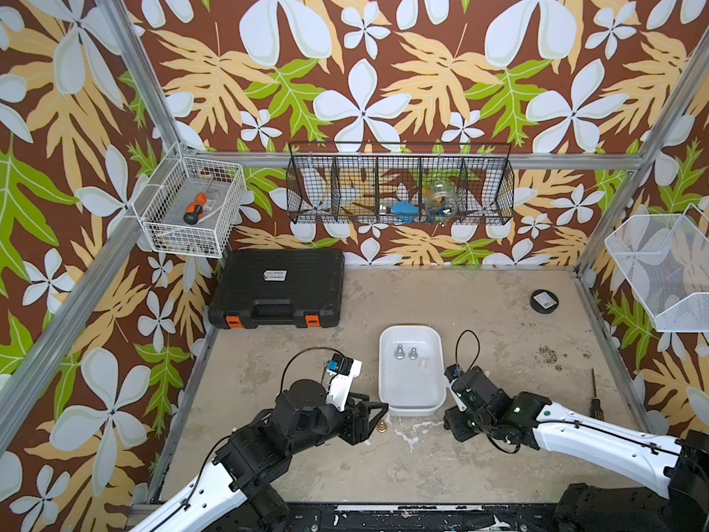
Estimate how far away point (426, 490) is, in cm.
80.9
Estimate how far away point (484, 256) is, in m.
1.241
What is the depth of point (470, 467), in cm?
84.1
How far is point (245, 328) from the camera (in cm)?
105.9
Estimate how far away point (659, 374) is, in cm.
91.7
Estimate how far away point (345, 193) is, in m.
1.015
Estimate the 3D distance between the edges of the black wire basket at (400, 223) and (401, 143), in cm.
20.8
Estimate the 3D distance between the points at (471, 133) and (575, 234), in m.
0.510
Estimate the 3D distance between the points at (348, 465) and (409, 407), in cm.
19.2
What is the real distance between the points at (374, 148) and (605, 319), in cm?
88.3
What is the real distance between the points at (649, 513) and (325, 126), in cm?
97.7
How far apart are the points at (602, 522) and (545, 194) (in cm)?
82.1
